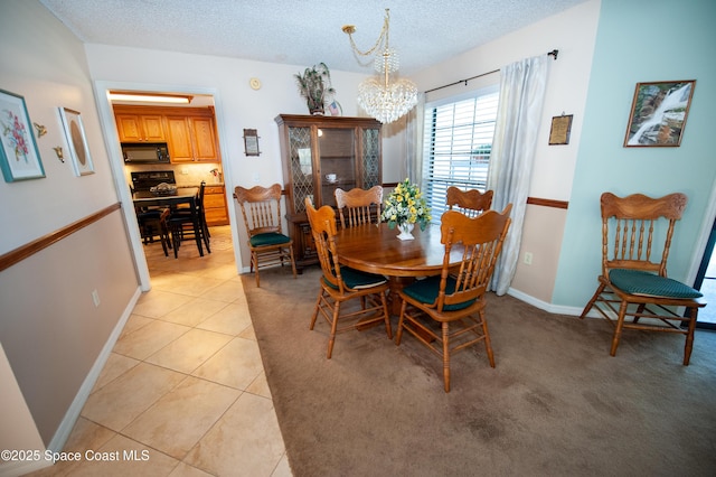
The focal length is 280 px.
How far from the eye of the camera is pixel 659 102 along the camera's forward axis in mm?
2006

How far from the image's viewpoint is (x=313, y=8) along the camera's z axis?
6.93 feet

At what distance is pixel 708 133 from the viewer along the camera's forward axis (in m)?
1.95

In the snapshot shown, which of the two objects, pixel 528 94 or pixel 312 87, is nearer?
pixel 528 94

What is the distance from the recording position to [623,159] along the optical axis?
218cm

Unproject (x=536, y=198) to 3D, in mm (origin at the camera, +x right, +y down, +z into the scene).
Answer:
(1648, -367, 2590)

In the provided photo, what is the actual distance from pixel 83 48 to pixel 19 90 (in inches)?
58.8

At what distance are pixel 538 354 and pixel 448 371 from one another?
83cm

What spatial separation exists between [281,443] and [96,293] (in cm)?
181

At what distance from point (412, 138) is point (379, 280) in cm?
245

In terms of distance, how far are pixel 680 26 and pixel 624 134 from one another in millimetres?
694

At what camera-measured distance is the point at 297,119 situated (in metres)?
3.25

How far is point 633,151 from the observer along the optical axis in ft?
7.02

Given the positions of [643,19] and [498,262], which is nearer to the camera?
[643,19]

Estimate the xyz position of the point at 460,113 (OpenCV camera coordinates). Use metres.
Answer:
(1.19, -1.45, 3.27)

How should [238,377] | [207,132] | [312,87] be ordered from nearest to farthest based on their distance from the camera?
[238,377]
[312,87]
[207,132]

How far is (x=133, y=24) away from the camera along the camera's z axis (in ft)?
7.53

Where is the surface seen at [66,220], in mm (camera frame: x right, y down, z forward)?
(-1928, -122, 1854)

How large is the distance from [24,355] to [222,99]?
2.84 metres

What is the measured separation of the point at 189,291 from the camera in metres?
3.13

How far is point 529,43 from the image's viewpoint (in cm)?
246

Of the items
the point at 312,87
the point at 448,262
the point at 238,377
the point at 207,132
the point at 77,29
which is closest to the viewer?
the point at 448,262

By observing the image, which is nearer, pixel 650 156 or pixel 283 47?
pixel 650 156
